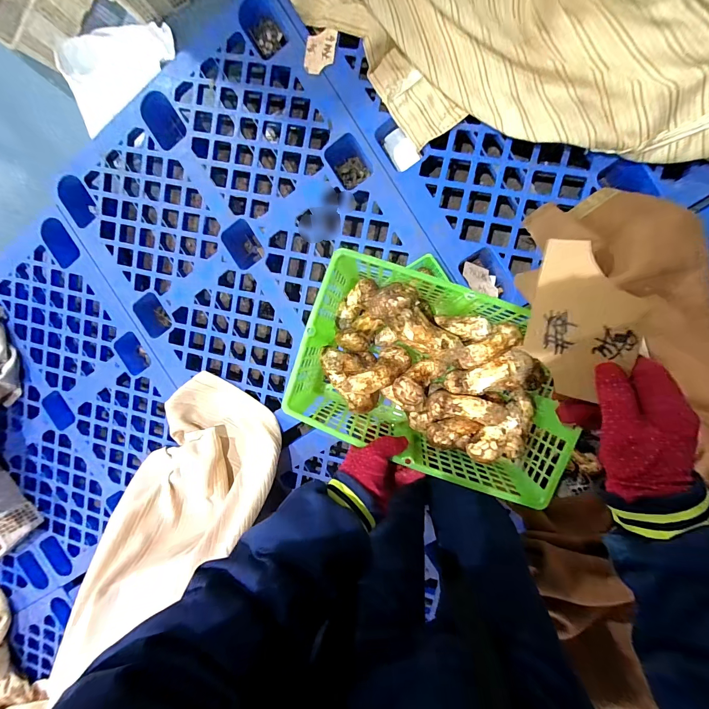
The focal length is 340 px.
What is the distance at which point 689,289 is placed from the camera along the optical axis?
0.778 metres

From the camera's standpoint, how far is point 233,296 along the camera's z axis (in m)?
1.106

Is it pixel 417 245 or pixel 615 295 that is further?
pixel 417 245

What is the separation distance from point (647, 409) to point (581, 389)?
0.047m

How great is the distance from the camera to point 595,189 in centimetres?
86.3

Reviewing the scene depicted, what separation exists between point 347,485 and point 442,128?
96.2 centimetres

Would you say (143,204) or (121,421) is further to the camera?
(121,421)

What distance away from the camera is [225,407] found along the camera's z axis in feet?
3.814

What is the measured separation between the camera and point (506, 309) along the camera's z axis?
39.5cm

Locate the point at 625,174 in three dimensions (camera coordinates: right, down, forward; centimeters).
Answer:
(68.0, -45.3, 84.9)

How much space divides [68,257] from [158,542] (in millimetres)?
1021

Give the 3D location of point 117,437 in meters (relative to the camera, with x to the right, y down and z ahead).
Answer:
(-0.903, 0.316, 1.291)

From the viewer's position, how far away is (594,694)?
2.110ft

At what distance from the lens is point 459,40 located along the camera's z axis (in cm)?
82.2

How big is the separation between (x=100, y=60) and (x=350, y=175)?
3.350ft

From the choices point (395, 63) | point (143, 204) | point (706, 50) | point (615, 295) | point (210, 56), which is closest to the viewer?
point (615, 295)

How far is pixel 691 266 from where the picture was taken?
2.513ft

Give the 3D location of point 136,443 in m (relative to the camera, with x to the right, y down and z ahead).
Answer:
(-0.817, 0.335, 1.267)

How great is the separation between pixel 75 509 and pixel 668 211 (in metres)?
2.124

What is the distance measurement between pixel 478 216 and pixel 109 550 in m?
1.441

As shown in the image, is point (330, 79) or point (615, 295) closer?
point (615, 295)

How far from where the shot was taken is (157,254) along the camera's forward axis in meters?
1.128

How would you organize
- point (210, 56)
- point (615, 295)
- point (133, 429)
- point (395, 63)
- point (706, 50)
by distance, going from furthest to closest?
1. point (133, 429)
2. point (210, 56)
3. point (395, 63)
4. point (706, 50)
5. point (615, 295)
